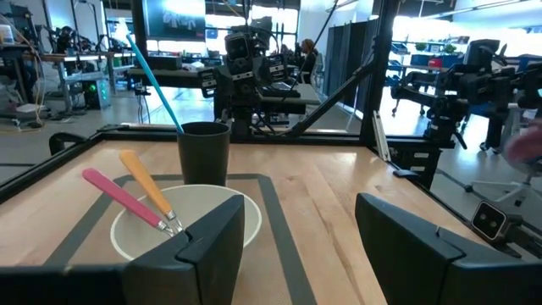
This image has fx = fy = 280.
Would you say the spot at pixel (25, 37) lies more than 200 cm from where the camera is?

Yes.

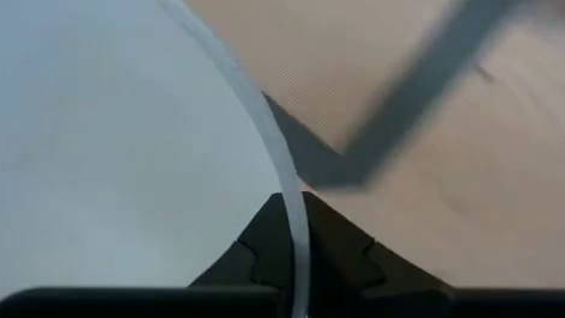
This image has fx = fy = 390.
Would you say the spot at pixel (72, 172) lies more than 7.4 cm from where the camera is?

Yes.

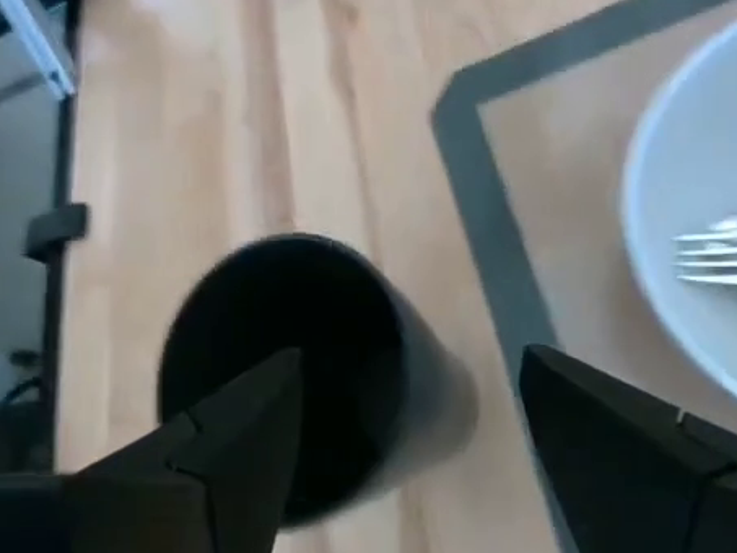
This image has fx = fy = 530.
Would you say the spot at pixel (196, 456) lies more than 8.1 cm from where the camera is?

No.

